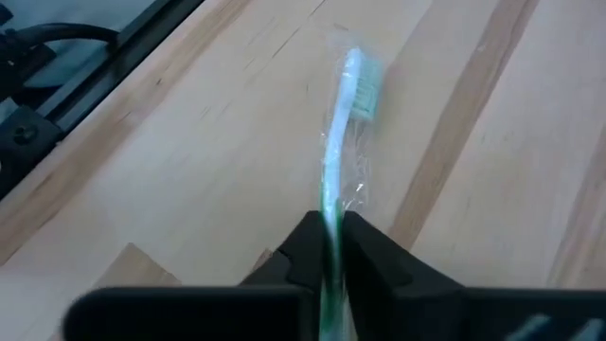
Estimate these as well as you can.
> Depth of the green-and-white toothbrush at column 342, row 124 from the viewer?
Around 4.5 inches.
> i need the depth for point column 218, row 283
Around 3.9 inches.
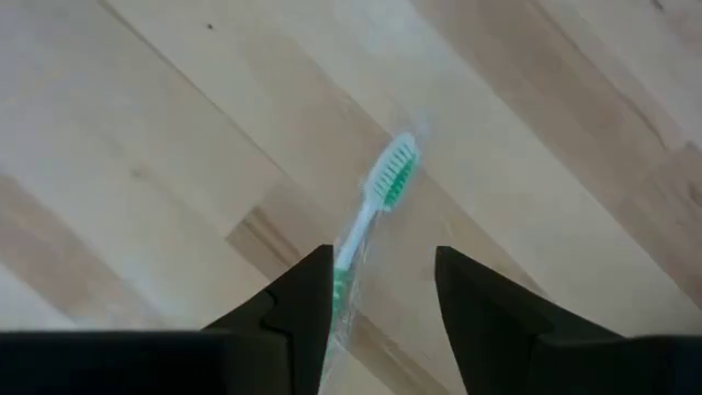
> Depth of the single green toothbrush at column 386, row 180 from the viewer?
Around 6.0 inches.
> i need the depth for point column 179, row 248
Around 6.6 inches.
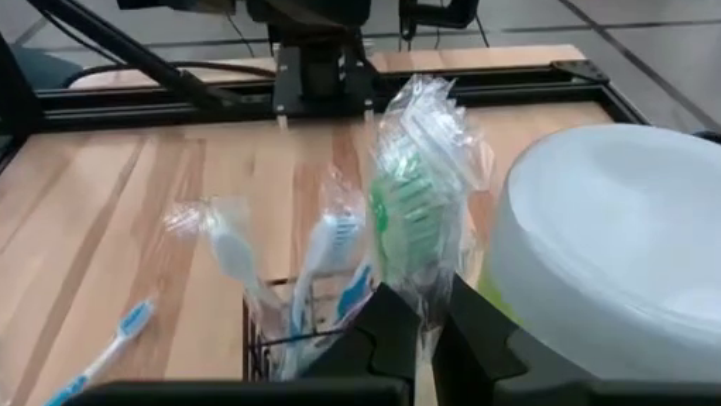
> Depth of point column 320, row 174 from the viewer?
Around 19.7 inches.
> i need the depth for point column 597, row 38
Around 112.3 inches.
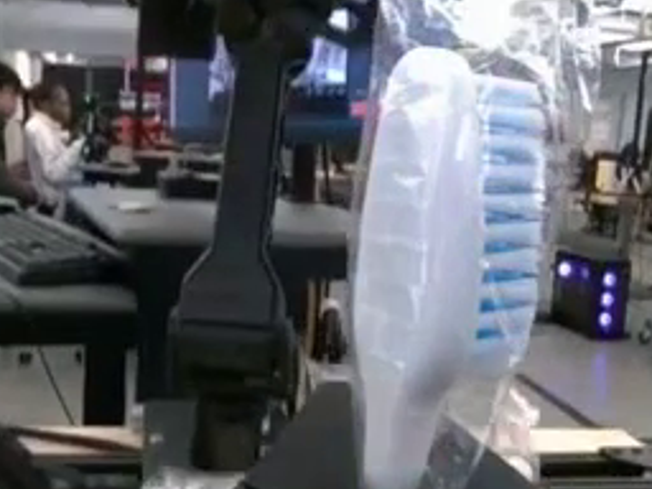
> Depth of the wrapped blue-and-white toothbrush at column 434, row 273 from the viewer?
Around 3.0 inches.
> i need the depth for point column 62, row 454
Around 23.8 inches.
